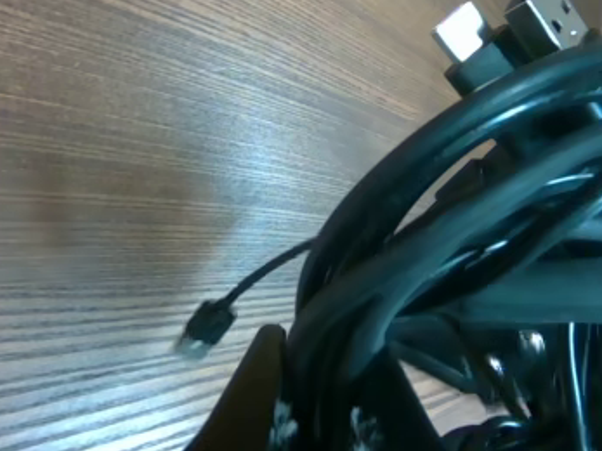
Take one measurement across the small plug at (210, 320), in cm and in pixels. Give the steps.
True span ≈ 3.2 cm
Opposite edges: (186, 354), (224, 302)
Apparent span = √((224 − 186)² + (354 − 302)²) = 64 px
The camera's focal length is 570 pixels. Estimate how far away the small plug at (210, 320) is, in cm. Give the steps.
Distance = focal length × true span ÷ apparent span = 570 × 3.2 ÷ 64 = 28.5 cm
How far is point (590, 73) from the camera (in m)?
0.089
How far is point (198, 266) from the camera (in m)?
0.286
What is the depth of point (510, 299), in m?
0.088
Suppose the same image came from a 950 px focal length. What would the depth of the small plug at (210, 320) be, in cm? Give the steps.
Distance = focal length × true span ÷ apparent span = 950 × 3.2 ÷ 64 = 47.5 cm
